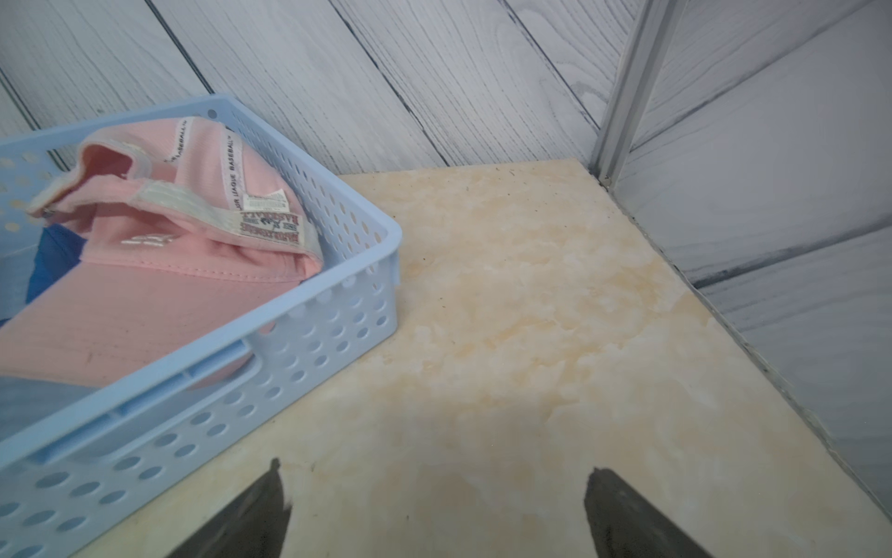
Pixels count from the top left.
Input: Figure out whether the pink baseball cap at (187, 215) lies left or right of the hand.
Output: Left
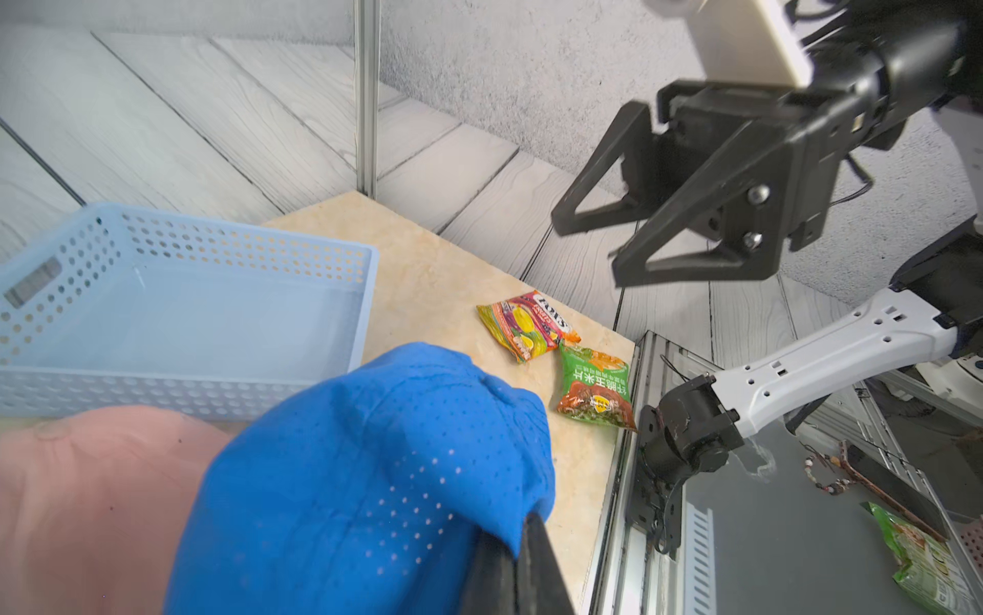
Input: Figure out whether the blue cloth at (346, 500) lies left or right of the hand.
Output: Left
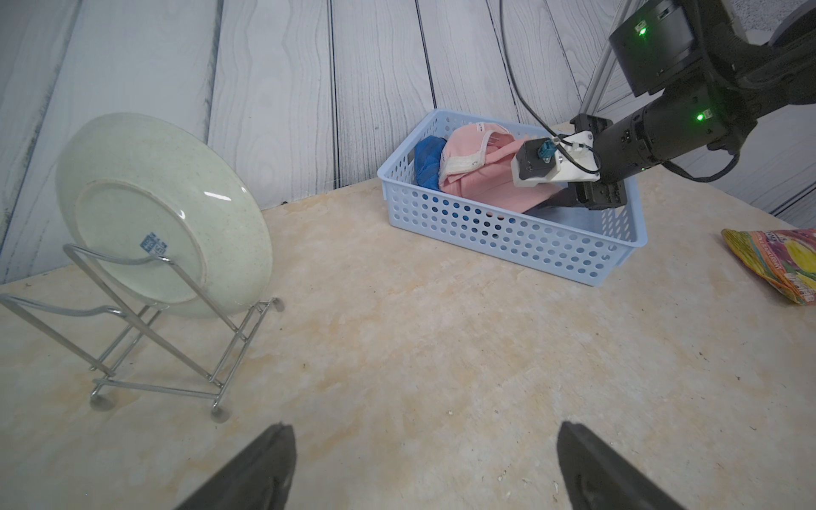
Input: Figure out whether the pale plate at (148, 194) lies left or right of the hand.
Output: Left
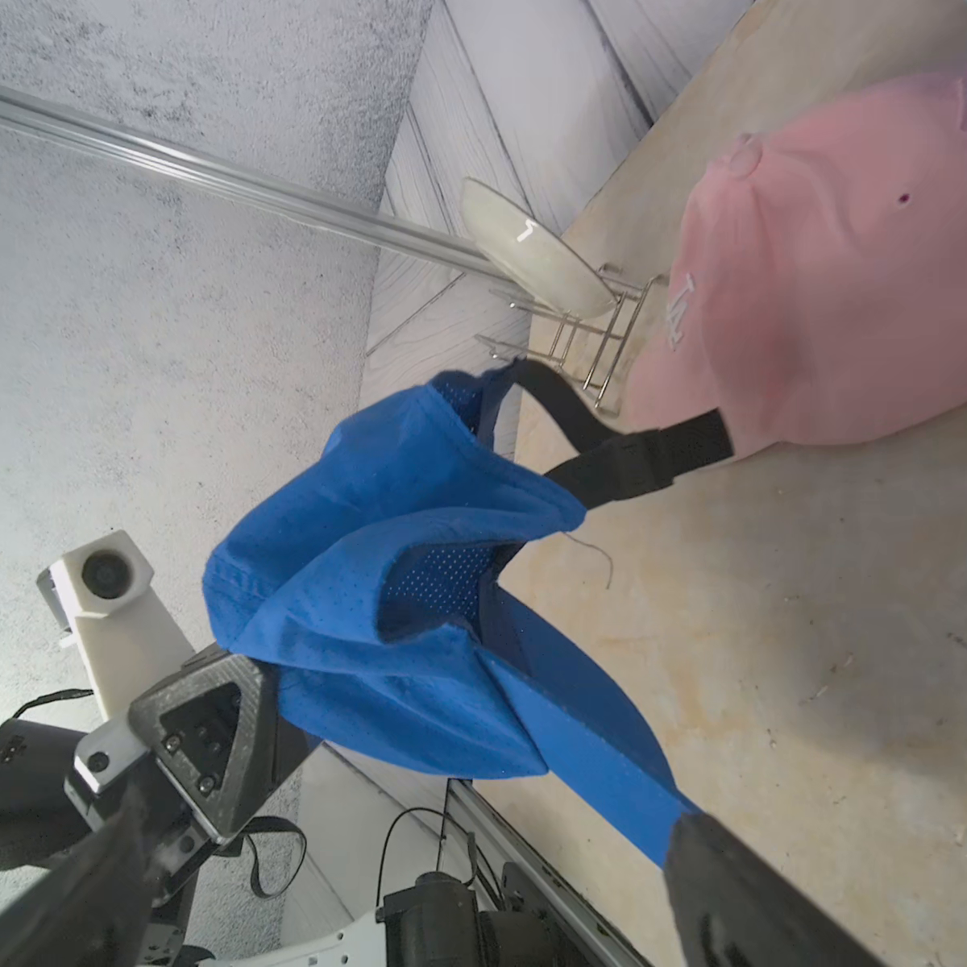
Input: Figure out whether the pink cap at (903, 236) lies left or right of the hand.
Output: Right
